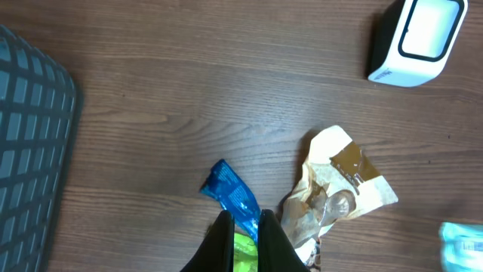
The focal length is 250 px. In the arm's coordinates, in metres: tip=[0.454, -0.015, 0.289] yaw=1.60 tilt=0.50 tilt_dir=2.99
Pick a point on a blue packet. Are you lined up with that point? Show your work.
Blue packet: pixel (225, 187)
Where the gripper would land: (223, 165)
Offset right in the image ≈ 0.003 m
Offset up in the image ≈ -0.032 m
Image right, in the arm's axes = (cos(yaw), sin(yaw)) = (cos(1.60), sin(1.60)) = (-0.029, 1.000)
Image up, in the arm's axes = (-sin(yaw), cos(yaw)) = (-1.000, -0.029)
Move = offset right × image right + offset up × image up = 0.003 × (-0.029, 1.000) + (-0.032) × (-1.000, -0.029) = (0.032, 0.004) m
New position = tip + move = (0.454, -0.015) + (0.032, 0.004) = (0.486, -0.011) m
Length of the move = √(0.032² + 0.004²) = 0.032 m
Lined up (within 0.02 m)? 0.032 ≥ 0.02, so no
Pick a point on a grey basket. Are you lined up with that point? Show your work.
Grey basket: pixel (39, 117)
Where the gripper would land: (223, 165)
Offset right in the image ≈ -0.205 m
Offset up in the image ≈ 0.059 m
Image right, in the arm's axes = (cos(yaw), sin(yaw)) = (cos(1.60), sin(1.60)) = (-0.029, 1.000)
Image up, in the arm's axes = (-sin(yaw), cos(yaw)) = (-1.000, -0.029)
Move = offset right × image right + offset up × image up = -0.205 × (-0.029, 1.000) + 0.059 × (-1.000, -0.029) = (-0.053, -0.207) m
New position = tip + move = (0.454, -0.015) + (-0.053, -0.207) = (0.401, -0.222) m
Length of the move = √((-0.053)² + (-0.207)²) = 0.214 m
Lined up (within 0.02 m)? 0.214 ≥ 0.02, so no
